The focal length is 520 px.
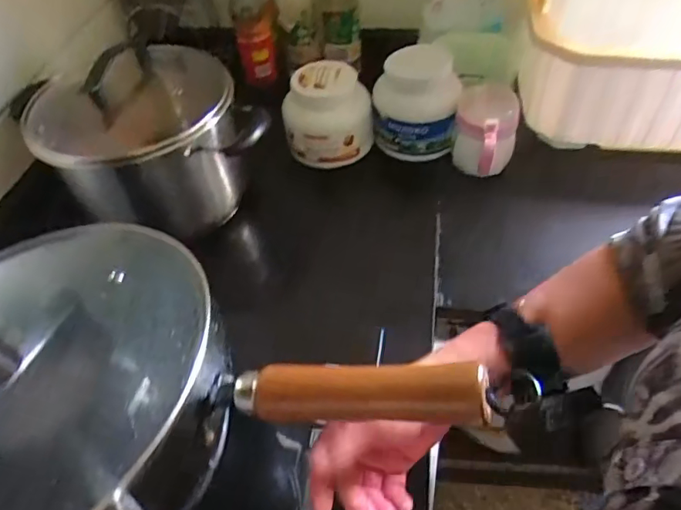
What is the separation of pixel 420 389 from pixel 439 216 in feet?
1.37

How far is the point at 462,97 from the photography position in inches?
25.85

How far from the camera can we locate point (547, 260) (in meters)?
0.70

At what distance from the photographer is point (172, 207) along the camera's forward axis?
701 mm

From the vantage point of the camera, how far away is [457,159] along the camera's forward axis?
27.87 inches

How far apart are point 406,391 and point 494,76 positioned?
0.65 metres

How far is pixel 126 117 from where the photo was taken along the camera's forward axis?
2.239ft

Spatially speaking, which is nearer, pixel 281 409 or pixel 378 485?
pixel 281 409

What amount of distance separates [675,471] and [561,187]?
0.58 m

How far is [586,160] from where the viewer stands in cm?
72.2

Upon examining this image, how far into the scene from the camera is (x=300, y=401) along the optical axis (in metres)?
0.30

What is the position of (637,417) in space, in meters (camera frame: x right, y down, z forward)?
(0.142, 0.078, 0.241)

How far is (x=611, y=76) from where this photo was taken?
590 millimetres

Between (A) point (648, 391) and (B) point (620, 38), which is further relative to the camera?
(B) point (620, 38)

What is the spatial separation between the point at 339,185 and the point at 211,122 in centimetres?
20.6

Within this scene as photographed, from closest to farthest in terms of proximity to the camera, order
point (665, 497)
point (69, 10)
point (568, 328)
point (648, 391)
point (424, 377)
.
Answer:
point (665, 497)
point (648, 391)
point (424, 377)
point (568, 328)
point (69, 10)

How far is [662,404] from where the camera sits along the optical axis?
228mm

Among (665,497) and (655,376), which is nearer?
(665,497)

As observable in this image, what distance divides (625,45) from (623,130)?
13.6 cm

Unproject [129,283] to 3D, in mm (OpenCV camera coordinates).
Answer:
(-165, 23, 414)

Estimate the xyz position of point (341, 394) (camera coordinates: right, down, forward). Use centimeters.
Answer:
(0.1, 7.9, 29.0)

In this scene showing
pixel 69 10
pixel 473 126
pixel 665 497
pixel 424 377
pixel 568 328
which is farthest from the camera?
pixel 69 10

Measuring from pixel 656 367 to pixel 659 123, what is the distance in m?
0.52
